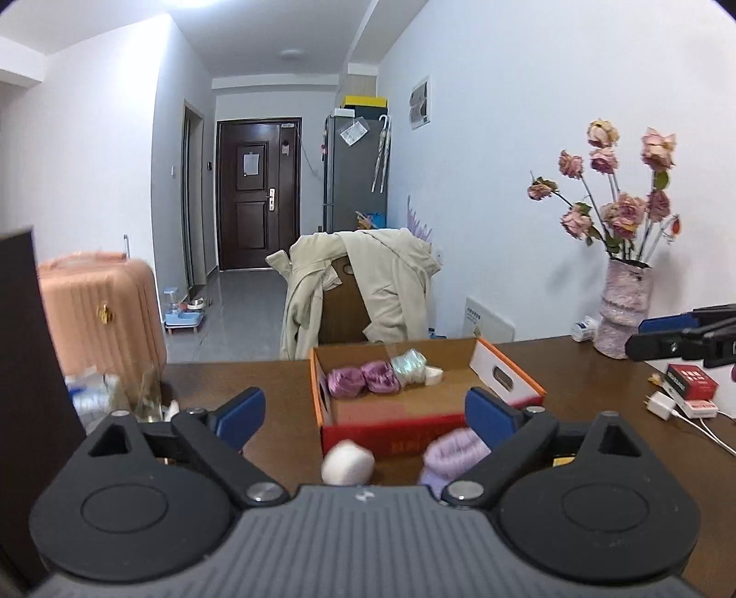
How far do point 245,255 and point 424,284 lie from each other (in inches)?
150.26

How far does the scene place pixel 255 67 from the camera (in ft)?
10.538

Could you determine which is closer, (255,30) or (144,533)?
(144,533)

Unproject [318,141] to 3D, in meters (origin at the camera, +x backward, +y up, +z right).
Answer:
(-4.160, 2.189, -0.639)

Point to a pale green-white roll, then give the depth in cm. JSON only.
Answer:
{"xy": [410, 364], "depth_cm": 56.7}

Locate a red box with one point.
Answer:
(692, 382)

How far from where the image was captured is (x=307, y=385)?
1.935 feet

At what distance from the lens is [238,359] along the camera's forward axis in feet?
7.116

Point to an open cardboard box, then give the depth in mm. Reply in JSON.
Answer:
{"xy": [506, 373], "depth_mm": 537}

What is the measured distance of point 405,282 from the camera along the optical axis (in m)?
1.177

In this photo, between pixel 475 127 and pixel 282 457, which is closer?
pixel 282 457

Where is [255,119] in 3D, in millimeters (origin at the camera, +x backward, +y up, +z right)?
(-3896, 2475, -1463)

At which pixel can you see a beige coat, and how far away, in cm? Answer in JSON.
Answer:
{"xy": [364, 290], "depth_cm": 117.2}

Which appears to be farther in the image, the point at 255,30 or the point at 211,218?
the point at 211,218

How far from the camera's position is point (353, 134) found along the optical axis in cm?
270.0

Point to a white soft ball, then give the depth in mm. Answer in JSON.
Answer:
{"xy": [347, 462], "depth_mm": 343}

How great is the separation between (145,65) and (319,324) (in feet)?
8.313

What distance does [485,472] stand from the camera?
66 millimetres

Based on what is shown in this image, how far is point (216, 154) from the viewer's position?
396.4 centimetres

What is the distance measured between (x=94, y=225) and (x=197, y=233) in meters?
1.630

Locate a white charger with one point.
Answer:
[660, 405]

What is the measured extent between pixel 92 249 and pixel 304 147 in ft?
9.793

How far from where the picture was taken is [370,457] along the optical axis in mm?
360
